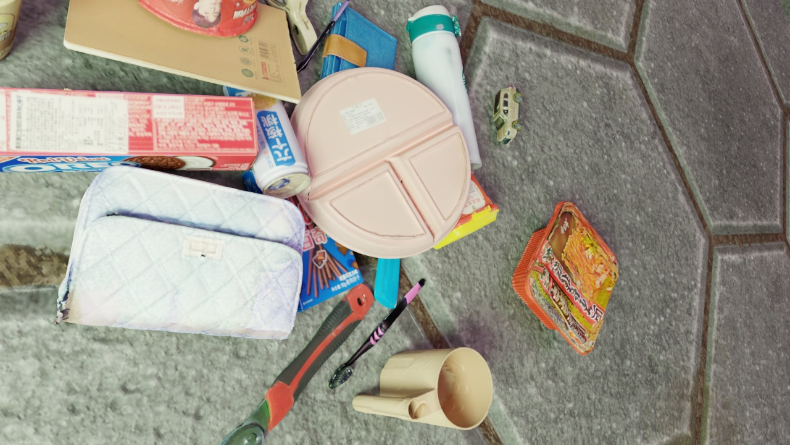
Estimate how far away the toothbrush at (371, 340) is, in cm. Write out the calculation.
Edge pixels: (425, 282), (329, 387)
Real size across the view ~ 16.6 cm
Size in the image = sqrt((425 - 329)**2 + (387 - 282)**2) = 142 px
Focal length ~ 570 px
Depth = focal length * real size / size in the image = 570 * 16.6 / 142 = 66.6 cm
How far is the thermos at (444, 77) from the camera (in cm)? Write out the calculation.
Edge pixels: (438, 5), (472, 169)
Real size across the view ~ 22.6 cm
Size in the image = sqrt((472 - 438)**2 + (169 - 5)**2) = 167 px
Depth = focal length * real size / size in the image = 570 * 22.6 / 167 = 77.1 cm
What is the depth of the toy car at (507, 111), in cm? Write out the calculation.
Edge pixels: (508, 86), (506, 144)
Real size across the view ~ 8.7 cm
Size in the image = sqrt((508 - 506)**2 + (144 - 86)**2) = 58 px
Depth = focal length * real size / size in the image = 570 * 8.7 / 58 = 85.5 cm
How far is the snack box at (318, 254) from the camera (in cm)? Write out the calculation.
Edge pixels: (251, 169), (310, 308)
Real size across the view ~ 16.4 cm
Size in the image = sqrt((310 - 251)**2 + (308 - 169)**2) = 151 px
Depth = focal length * real size / size in the image = 570 * 16.4 / 151 = 61.9 cm
